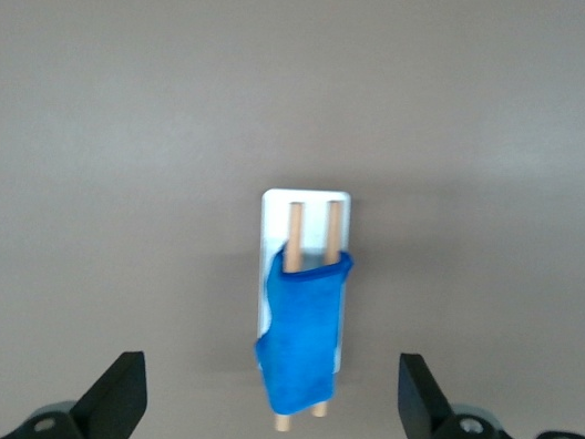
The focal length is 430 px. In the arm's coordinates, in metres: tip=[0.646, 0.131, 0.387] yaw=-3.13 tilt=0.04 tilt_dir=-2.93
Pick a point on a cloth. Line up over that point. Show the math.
Cloth: pixel (297, 346)
Spot straight below the gripper: (279, 254)
Gap right in the picture ≈ 0.016 m
Gap up in the picture ≈ -0.090 m
Picture right, in the arm's axes = (cos(yaw), sin(yaw)) = (cos(-3.13), sin(-3.13)) = (-1.000, -0.012)
Picture up, in the arm's axes = (-sin(yaw), cos(yaw)) = (0.012, -1.000)
Move = gap right · picture right + gap up · picture up = 0.016 · (-1.000, -0.012) + (-0.090) · (0.012, -1.000) = (-0.017, 0.090) m
New position = tip + move = (0.646, 0.131) + (-0.017, 0.090) = (0.629, 0.221) m
Distance to move = √((-0.017)² + 0.090²) = 0.092 m
Already lined up (within 0.02 m)? 0.092 ≥ 0.02, so no
